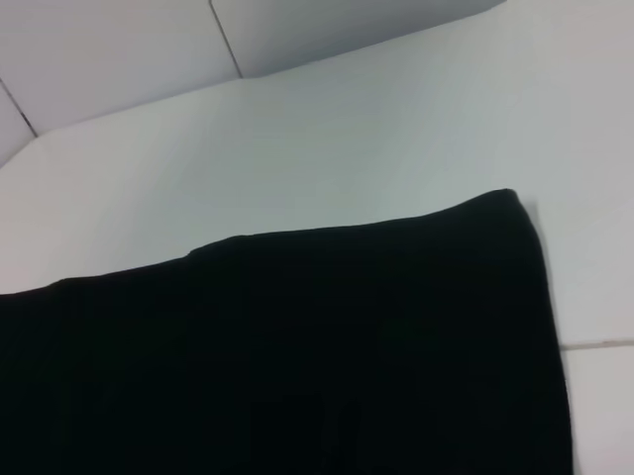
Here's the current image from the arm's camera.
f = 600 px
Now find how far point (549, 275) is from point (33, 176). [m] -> Approximately 0.788 metres.
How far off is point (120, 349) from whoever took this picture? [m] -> I'd estimate 0.449 metres.
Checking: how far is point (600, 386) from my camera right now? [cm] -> Roughly 28.5 centimetres from the viewpoint.
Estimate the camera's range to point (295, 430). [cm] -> 32.7 centimetres or so.
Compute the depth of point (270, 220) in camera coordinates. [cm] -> 53.0 centimetres.
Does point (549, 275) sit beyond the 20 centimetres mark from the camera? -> yep
